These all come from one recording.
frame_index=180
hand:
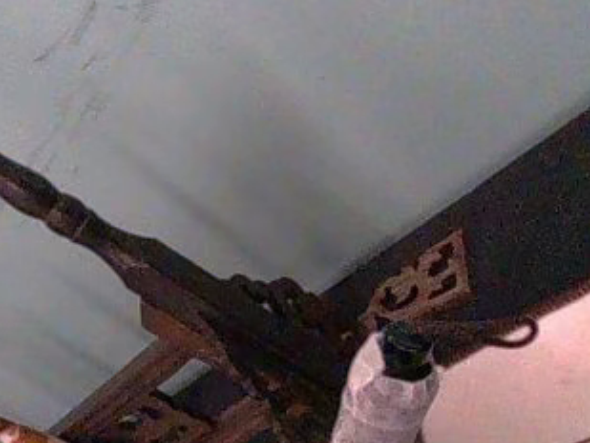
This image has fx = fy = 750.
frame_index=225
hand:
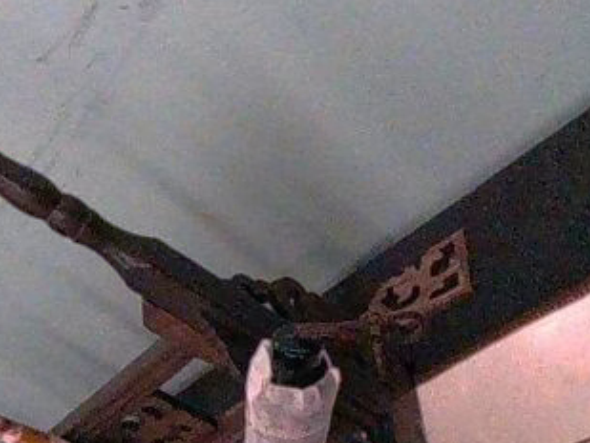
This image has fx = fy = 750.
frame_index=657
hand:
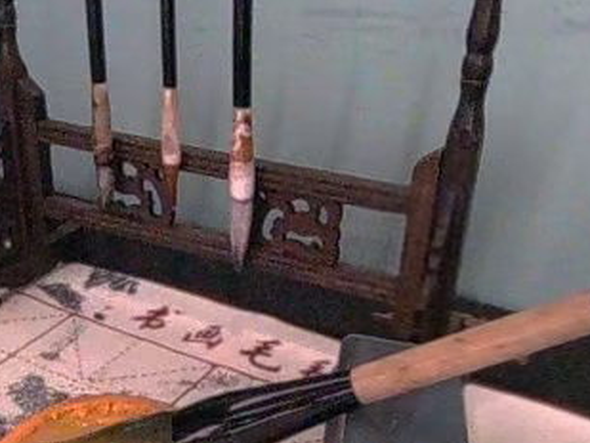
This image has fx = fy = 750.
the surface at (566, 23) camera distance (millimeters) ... 401
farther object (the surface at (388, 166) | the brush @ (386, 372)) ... surface at (388, 166)
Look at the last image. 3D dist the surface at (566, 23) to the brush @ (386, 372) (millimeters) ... 239
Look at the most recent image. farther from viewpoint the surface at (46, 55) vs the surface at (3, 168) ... surface at (46, 55)
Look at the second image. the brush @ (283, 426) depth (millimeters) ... 122
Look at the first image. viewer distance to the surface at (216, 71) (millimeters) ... 324
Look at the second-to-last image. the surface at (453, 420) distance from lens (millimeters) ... 287
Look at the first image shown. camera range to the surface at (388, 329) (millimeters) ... 126
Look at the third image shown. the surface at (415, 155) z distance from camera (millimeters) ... 464
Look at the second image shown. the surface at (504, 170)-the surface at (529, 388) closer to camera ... surface at (529, 388)
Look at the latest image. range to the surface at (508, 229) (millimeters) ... 454
